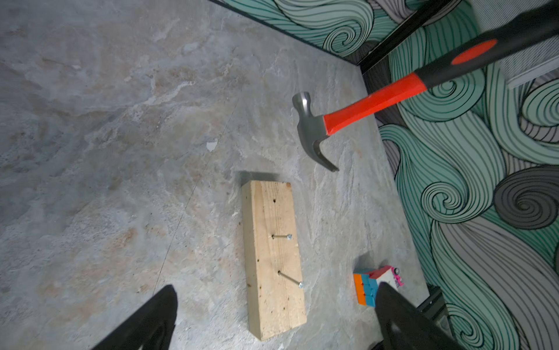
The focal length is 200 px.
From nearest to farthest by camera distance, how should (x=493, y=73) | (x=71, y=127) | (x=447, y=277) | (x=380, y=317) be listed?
(x=380, y=317)
(x=71, y=127)
(x=493, y=73)
(x=447, y=277)

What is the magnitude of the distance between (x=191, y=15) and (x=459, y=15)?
26.53 inches

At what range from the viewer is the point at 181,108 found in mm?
317

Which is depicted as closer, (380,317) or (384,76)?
(380,317)

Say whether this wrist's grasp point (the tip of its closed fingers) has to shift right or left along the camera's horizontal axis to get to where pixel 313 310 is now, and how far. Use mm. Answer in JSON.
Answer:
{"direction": "right", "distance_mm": 66}

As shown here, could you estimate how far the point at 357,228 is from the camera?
454 mm

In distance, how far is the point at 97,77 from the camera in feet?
0.883

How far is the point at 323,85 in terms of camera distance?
0.530 m

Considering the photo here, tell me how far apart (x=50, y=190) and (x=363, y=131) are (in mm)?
642

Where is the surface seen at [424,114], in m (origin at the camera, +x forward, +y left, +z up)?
(0.595, -0.455, 0.184)

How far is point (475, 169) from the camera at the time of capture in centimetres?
51.5

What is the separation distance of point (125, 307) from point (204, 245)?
0.102 meters

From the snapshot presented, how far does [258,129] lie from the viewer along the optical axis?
383 millimetres

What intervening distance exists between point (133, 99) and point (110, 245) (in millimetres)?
188

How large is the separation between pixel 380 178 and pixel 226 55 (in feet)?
1.613

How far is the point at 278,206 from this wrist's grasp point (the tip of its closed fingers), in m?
0.218

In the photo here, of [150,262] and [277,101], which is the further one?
[277,101]

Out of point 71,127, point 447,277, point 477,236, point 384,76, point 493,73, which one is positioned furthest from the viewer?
point 384,76

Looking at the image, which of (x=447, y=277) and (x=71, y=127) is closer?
(x=71, y=127)

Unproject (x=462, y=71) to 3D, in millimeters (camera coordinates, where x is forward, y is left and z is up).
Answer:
(159, -152, 82)

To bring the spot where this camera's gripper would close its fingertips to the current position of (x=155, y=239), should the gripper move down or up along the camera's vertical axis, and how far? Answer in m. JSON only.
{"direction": "down", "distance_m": 0.023}

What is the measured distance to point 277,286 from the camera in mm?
278

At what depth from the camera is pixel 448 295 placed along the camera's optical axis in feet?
1.859

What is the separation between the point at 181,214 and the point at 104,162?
111mm

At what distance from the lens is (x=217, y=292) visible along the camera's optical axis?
0.895ft

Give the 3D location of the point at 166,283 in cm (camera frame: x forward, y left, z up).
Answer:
(24.6, 13.6, -12.3)

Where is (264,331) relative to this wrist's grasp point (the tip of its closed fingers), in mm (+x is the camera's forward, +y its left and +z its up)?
(158, 14, -134)
